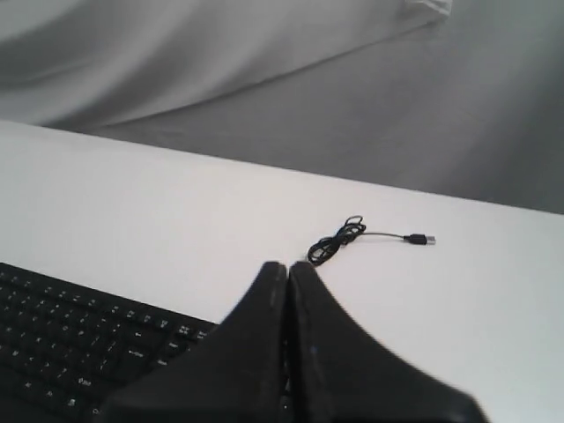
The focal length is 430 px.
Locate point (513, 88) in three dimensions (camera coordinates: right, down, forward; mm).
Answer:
(496, -227, 939)

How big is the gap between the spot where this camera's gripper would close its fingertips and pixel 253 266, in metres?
0.418

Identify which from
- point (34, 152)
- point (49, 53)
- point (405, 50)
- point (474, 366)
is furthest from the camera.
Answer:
point (49, 53)

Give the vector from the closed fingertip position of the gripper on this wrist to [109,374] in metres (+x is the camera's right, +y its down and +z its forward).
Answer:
(-0.152, 0.123, 0.263)

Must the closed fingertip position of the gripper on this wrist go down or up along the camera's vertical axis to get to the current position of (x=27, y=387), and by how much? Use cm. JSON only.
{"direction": "down", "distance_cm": 13.2}

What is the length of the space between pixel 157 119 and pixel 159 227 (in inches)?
29.70

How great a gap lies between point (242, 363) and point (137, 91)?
127.3 cm

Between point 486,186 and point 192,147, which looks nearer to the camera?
point 486,186

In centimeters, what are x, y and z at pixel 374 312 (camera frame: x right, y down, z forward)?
(10.0, 12.8, 47.1)

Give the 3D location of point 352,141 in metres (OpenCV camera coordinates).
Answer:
(0.182, -0.136, 1.118)

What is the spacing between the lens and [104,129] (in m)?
1.355

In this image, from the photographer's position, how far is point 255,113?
1.159 meters

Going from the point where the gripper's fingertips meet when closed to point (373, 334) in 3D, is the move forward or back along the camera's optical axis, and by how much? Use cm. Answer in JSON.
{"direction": "forward", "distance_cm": 32.7}

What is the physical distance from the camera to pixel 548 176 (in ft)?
3.262

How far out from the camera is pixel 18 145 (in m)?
0.817

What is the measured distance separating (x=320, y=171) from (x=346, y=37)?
0.359 metres

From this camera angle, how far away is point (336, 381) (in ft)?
0.198

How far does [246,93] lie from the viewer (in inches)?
44.78

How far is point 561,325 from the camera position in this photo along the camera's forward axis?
456 mm

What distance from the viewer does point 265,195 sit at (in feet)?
2.204

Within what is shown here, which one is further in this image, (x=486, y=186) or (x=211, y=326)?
(x=486, y=186)

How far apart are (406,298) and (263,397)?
467 millimetres

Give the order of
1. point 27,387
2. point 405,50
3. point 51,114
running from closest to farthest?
1. point 27,387
2. point 405,50
3. point 51,114

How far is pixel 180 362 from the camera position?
0.067 metres

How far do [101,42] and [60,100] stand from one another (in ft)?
0.869

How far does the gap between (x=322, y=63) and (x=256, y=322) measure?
1.017 m

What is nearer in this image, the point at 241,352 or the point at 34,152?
the point at 241,352
